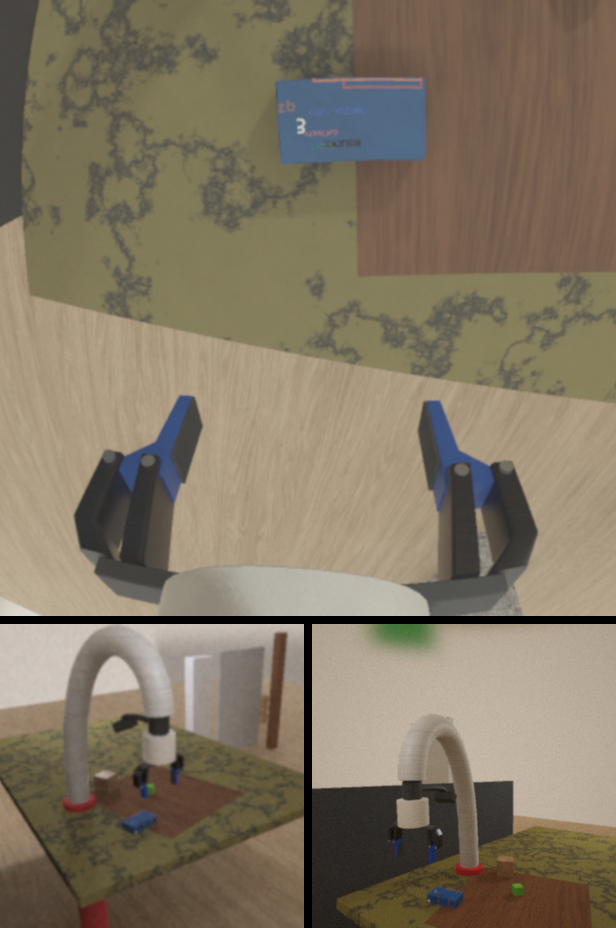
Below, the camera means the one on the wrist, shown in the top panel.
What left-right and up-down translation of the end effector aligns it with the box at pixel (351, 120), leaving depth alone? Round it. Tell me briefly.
Just 1 inch right and 4 inches up.
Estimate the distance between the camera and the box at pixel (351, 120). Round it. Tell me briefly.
Around 8 inches.
